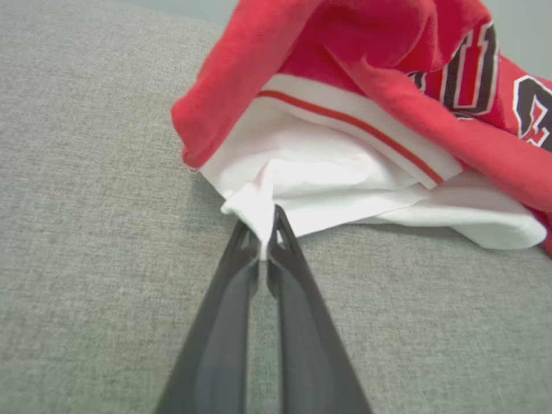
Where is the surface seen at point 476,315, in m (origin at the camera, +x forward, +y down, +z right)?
(0.137, 0.051, 0.095)

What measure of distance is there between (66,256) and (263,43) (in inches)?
4.00

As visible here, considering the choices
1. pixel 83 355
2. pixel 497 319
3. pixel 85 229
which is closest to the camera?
pixel 83 355

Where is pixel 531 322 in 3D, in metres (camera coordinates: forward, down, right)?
(0.144, 0.058, 0.127)

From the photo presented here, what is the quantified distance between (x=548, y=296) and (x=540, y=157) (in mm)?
77

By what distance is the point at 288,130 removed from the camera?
0.120 m

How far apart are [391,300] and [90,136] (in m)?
0.164

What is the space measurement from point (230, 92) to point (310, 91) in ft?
0.154

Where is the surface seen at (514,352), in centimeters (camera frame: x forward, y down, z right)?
(13.2, 6.6, 10.9)

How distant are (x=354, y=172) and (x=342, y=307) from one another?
0.186 ft

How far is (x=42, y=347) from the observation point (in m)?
0.084

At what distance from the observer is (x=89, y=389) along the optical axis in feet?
0.270

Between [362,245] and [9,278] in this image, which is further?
[362,245]

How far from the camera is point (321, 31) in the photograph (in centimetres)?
9.6

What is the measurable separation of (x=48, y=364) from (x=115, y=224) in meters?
0.052

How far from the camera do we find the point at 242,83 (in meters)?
0.077

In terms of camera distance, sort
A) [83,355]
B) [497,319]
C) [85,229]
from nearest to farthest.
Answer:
[83,355] → [85,229] → [497,319]

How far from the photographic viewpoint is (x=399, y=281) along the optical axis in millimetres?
136

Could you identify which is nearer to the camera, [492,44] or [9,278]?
[9,278]

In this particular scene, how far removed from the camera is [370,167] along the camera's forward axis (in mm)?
121

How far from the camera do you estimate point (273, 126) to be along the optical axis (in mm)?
121

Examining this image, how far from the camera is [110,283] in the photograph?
9.9 centimetres

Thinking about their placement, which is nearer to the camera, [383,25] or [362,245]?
[383,25]
